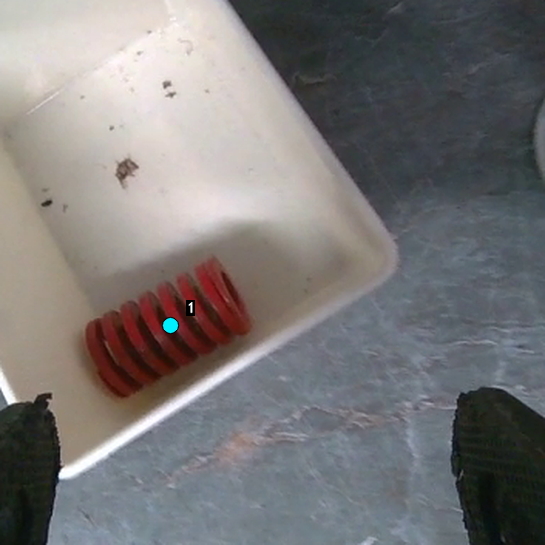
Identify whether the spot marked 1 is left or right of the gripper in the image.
Left

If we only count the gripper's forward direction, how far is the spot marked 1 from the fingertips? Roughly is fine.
0.09m

